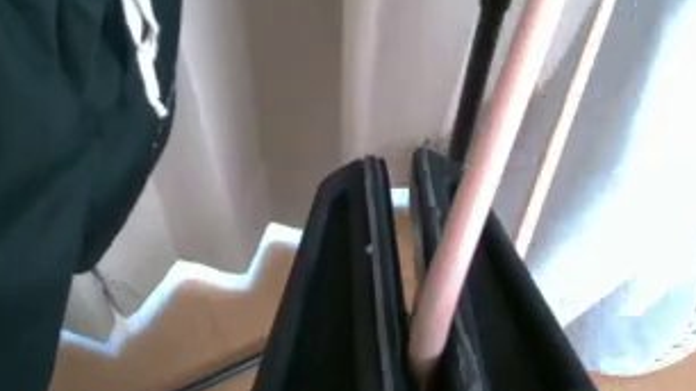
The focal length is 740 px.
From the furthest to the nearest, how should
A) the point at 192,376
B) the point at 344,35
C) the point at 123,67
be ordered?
the point at 192,376
the point at 344,35
the point at 123,67

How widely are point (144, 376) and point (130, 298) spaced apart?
0.13 metres

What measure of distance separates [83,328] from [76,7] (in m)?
0.87

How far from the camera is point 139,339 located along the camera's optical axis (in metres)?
1.24

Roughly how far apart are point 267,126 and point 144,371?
1.495 feet

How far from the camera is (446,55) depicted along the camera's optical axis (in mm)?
1164

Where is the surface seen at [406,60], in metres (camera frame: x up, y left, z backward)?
(0.209, -0.090, -1.158)

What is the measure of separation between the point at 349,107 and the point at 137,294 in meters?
0.47

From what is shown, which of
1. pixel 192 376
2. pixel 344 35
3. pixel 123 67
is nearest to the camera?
pixel 123 67

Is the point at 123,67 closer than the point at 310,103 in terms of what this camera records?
Yes

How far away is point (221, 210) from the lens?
1.12 meters

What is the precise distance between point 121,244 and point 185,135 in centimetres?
22.2

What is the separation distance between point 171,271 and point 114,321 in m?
0.13

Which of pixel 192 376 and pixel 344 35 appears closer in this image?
pixel 344 35

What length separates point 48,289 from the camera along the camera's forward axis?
523 millimetres

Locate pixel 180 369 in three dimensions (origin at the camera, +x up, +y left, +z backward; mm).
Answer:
(-287, 275, -1213)

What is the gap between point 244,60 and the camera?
99.9cm

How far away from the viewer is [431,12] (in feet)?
3.55

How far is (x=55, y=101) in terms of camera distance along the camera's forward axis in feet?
1.29

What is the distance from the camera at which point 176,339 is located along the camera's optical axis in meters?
1.24

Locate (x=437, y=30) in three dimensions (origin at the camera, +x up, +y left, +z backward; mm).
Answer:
(245, -134, -1115)

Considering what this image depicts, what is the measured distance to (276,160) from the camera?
1186mm
